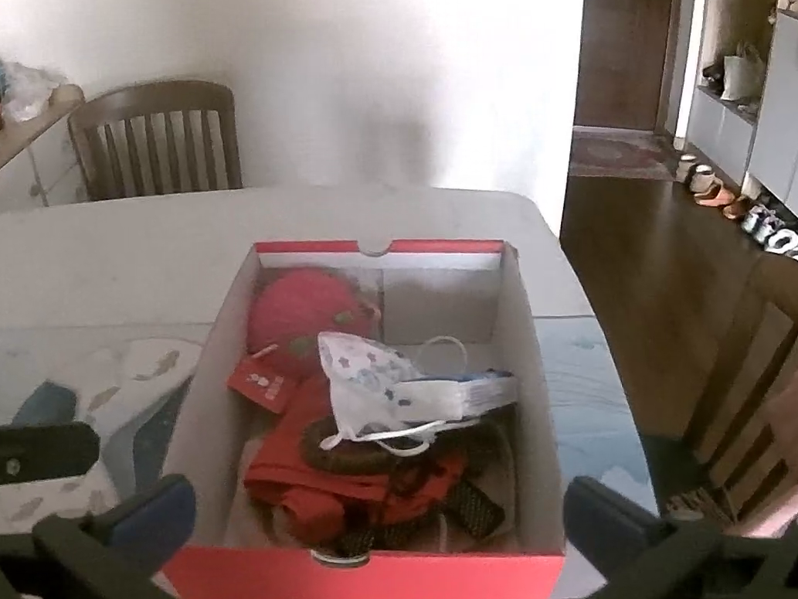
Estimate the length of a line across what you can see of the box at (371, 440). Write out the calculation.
True size: about 21.7 cm
Opposite edges: (171, 440), (554, 440)
Size in pixels = 554 - 171 = 383 px
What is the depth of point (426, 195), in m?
0.733
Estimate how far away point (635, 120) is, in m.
2.782
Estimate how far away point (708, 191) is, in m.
2.267
